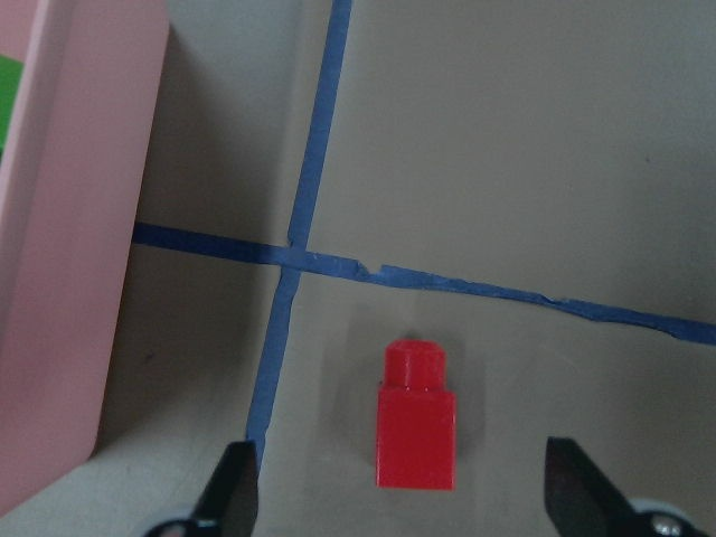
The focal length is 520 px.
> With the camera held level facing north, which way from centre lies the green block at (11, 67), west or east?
West.
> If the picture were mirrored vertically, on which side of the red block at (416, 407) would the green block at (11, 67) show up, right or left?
Left.
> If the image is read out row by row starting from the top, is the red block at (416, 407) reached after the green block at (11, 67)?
Yes.
